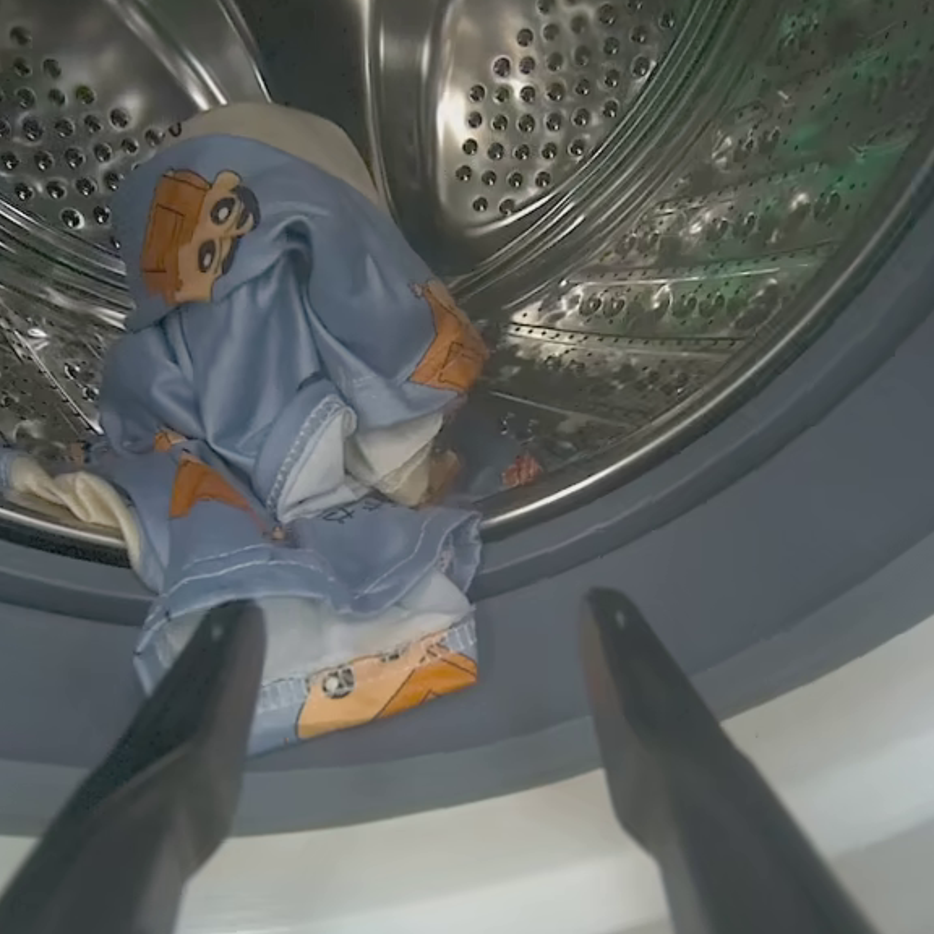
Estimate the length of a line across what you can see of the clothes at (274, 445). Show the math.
True size ~ 12.8 cm
Opposite edges: (128, 556), (458, 306)
Apparent size = sqrt((458 - 128)**2 + (556 - 306)**2) = 414 px
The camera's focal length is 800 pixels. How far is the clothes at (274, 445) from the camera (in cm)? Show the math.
Distance from the camera = focal length * true size / apparent size = 800 * 12.8 / 414 = 24.7 cm
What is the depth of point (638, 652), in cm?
8.9
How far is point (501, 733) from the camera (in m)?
0.183
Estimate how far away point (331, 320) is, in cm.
24.0
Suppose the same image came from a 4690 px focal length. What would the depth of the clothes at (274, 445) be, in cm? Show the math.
Distance from the camera = focal length * true size / apparent size = 4690 * 12.8 / 414 = 145.0 cm
